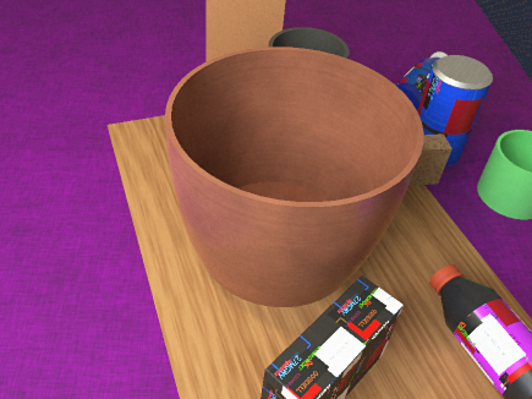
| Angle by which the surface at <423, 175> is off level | 90 deg |
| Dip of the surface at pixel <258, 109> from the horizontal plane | 83 deg |
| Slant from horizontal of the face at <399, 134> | 88 deg |
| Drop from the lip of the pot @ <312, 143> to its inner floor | 6.2 inches |
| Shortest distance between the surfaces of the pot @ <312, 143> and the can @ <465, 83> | 4.5 inches |
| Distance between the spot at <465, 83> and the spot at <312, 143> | 6.9 inches |
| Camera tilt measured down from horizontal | 46 deg |
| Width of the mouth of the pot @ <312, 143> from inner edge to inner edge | 8.2 inches |
